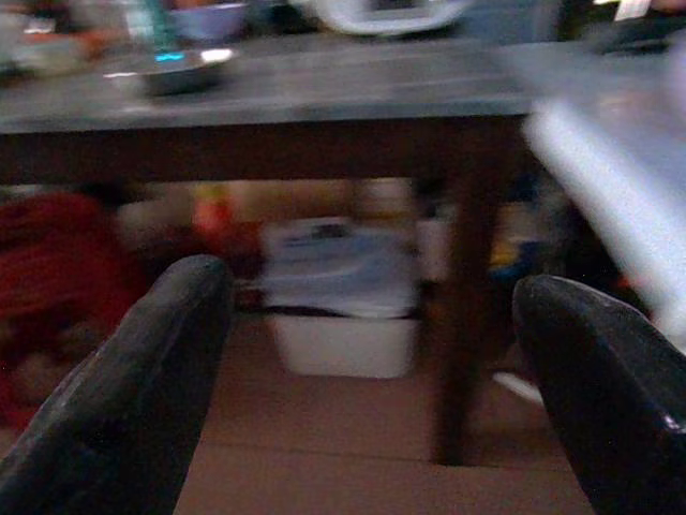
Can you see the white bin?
yes
